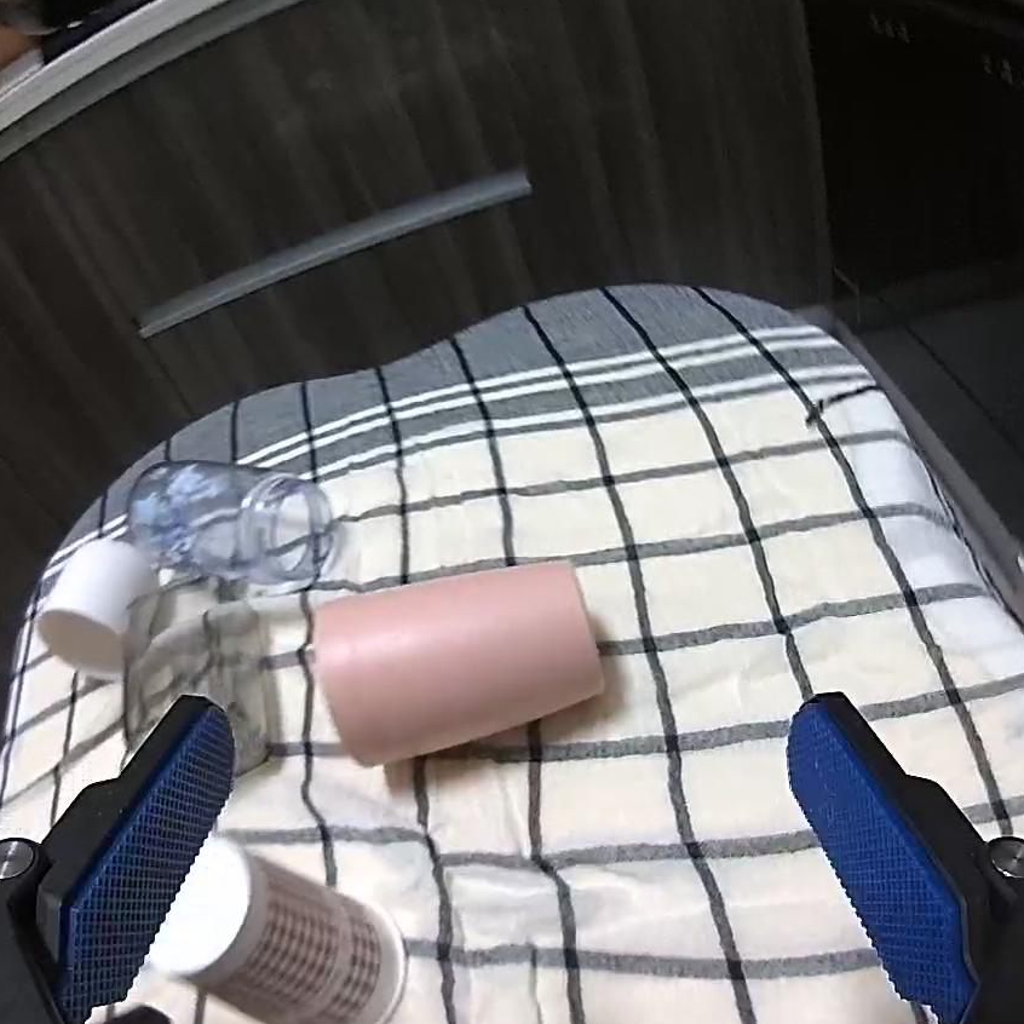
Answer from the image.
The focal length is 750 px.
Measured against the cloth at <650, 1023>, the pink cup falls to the left in the image.
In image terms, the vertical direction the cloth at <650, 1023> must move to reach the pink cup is up.
